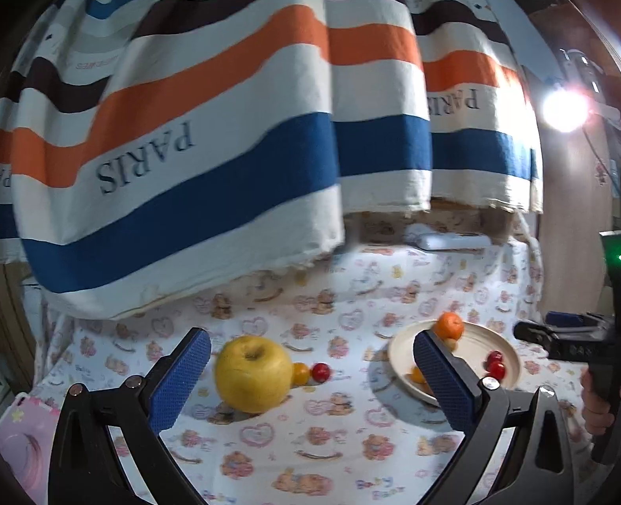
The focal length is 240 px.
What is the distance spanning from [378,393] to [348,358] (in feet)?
0.25

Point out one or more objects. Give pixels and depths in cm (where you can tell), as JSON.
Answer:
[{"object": "yellow apple", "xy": [253, 373], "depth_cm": 20.2}, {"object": "plate", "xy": [509, 361]}]

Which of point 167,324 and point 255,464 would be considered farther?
point 167,324

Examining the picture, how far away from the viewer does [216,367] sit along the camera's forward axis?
21.3 cm

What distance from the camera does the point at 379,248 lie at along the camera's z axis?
0.34m

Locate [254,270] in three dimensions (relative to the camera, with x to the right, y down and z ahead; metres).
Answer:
(-0.049, 0.015, 0.210)

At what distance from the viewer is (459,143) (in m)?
0.29

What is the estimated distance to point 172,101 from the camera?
0.634 ft

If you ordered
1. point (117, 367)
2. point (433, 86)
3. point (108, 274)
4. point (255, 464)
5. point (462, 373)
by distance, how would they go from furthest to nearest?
1. point (433, 86)
2. point (117, 367)
3. point (108, 274)
4. point (255, 464)
5. point (462, 373)

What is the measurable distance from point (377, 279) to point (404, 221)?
17.8 centimetres

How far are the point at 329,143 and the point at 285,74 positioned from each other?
7.4 centimetres

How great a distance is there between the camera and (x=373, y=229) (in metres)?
0.41

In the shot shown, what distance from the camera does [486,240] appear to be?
1.063 feet

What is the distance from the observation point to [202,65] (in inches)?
7.44

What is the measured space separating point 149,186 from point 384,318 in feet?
1.13

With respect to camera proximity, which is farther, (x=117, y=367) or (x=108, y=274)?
(x=117, y=367)

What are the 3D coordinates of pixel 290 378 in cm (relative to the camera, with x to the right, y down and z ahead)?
(-2.1, 13.1, 22.7)

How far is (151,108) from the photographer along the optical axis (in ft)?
0.61
